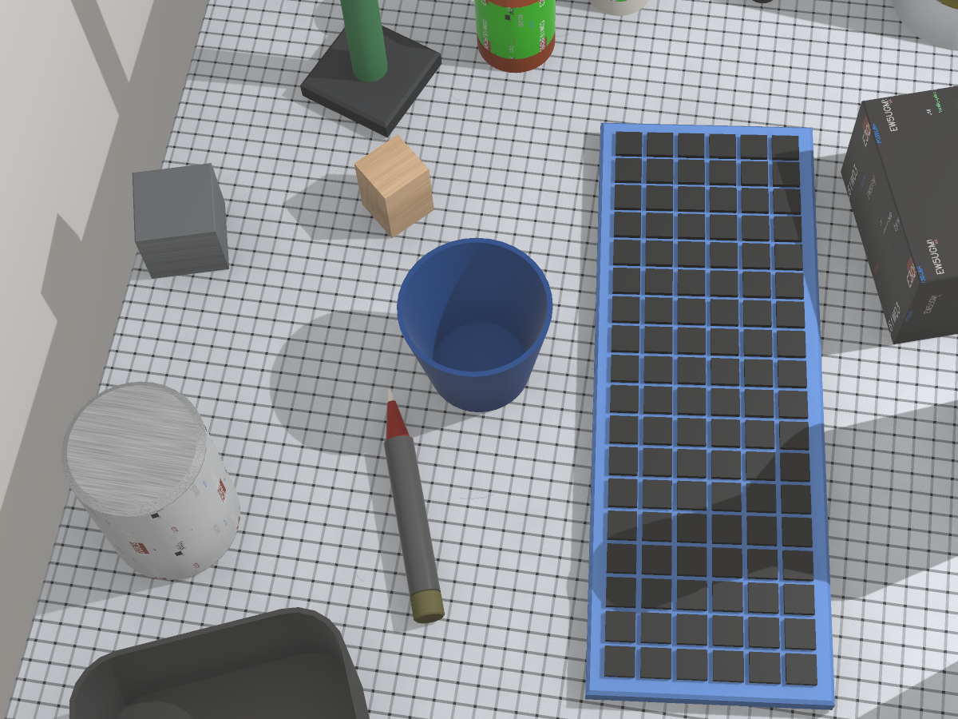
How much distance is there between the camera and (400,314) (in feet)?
2.941

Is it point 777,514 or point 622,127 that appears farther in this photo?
point 622,127

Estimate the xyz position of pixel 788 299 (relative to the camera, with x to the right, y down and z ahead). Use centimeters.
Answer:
(18.0, -3.5, 96.1)

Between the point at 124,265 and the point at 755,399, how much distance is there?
0.476m

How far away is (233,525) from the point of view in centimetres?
91.2

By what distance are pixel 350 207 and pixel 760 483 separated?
30.5 cm

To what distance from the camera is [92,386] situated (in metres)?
1.127

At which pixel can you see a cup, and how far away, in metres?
(476, 320), 0.972 metres

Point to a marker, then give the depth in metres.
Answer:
[412, 518], 0.908 metres

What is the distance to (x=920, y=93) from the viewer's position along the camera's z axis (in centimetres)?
94.3

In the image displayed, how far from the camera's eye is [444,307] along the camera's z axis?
3.121ft

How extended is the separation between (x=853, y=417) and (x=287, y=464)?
0.325 metres

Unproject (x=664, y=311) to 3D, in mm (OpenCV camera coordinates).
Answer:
(108, -28, 957)

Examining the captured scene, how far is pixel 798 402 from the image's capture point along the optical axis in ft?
3.049

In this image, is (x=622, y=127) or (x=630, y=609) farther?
(x=622, y=127)

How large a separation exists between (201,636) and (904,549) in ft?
1.258

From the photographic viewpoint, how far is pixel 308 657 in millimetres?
891

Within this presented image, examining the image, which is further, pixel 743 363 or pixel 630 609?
pixel 743 363

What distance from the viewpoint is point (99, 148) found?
1.082 m
